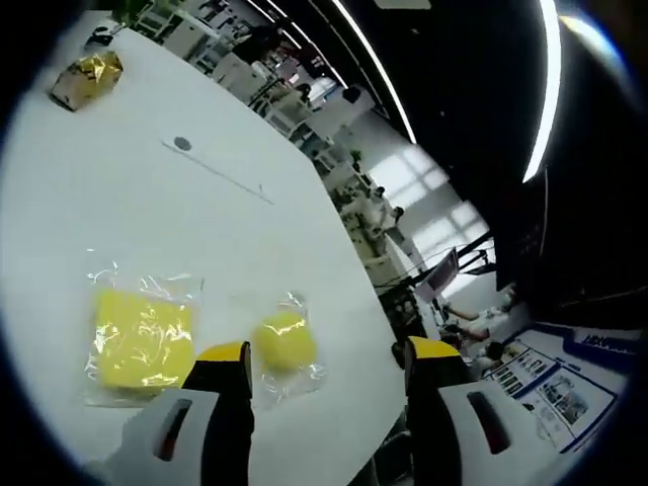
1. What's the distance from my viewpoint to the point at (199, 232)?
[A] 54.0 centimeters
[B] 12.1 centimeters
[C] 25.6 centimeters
C
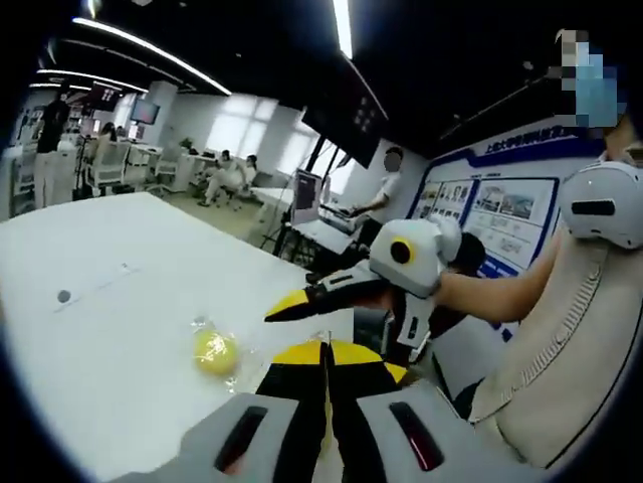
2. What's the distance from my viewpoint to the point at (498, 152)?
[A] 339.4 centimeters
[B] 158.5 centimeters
B
